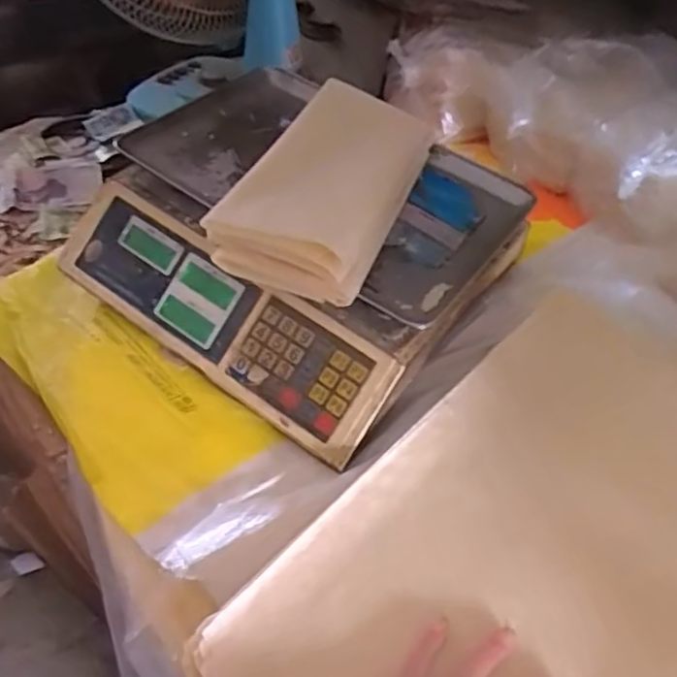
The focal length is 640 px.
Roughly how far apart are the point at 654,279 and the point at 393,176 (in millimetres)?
349

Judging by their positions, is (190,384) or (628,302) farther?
(628,302)

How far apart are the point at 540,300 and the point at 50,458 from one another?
476mm

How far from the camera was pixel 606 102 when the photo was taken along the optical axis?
0.78 m

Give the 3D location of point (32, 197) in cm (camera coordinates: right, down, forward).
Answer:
(-37.6, -17.3, 78.9)

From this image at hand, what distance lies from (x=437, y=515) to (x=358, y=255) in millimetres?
201

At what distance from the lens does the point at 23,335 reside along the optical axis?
0.60 meters

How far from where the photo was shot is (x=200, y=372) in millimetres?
545

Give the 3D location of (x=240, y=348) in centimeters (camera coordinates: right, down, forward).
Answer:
(-8.2, 0.8, 53.4)

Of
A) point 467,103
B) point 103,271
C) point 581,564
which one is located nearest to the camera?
point 581,564

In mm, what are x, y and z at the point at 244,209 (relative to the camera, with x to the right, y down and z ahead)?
(-70, -97, 482)

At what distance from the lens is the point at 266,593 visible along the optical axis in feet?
1.39

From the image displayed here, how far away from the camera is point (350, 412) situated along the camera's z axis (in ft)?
1.65

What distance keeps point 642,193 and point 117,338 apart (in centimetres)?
55.9

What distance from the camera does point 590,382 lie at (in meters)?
0.57

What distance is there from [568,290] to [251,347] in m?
0.32

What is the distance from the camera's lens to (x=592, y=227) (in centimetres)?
73.1

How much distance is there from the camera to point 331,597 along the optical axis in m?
0.43

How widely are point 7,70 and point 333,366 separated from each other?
54.01 inches

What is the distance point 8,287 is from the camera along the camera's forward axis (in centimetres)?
65.2

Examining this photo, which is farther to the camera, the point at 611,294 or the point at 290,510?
the point at 611,294

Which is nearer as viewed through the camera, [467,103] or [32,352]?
[32,352]

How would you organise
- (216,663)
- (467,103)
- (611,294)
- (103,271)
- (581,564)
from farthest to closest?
1. (467,103)
2. (611,294)
3. (103,271)
4. (581,564)
5. (216,663)
